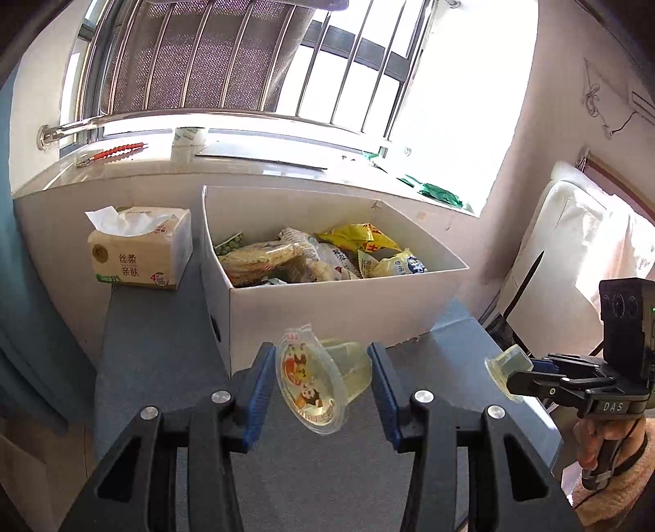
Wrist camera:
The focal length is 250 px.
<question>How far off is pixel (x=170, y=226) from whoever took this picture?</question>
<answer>around 10.2 inches</answer>
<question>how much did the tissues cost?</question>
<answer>i can't tell what the tissues cost from a photo.</answer>
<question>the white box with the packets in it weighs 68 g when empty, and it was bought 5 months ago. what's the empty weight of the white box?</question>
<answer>the white box weighs 68 g when empty.</answer>
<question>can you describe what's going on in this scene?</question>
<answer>a white box holding packaged snacks sits on a grey-blue surface beneath a bright curved window with metal bars, with a pack of tissues next to it. a black gripper in the foreground has a clear plastic cup between its fingers. on the right, a hand holds another black device with a small cup at its tip.</answer>
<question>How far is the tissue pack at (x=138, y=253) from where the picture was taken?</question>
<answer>around 9.4 inches</answer>
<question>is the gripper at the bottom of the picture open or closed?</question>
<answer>it's partly open, with its two black fingers apart and a clear plastic cup between them.</answer>
